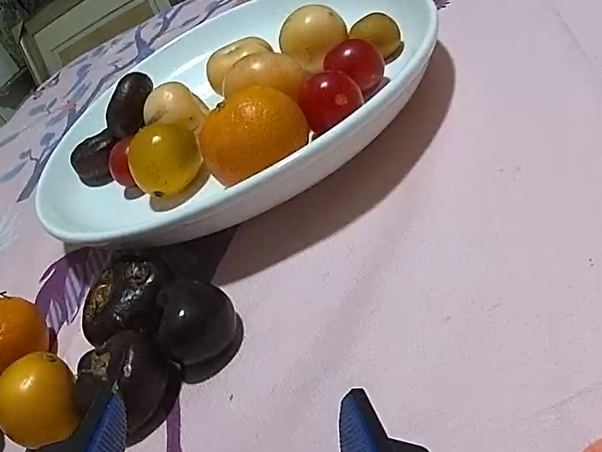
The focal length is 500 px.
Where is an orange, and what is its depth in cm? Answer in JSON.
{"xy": [255, 129], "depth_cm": 19.0}
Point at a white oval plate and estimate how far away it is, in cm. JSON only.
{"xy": [323, 154], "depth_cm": 17.7}
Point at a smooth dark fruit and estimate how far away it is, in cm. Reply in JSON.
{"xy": [124, 117], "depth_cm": 27.5}
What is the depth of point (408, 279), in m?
0.16
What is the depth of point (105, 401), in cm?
11.1
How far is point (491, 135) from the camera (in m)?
0.18
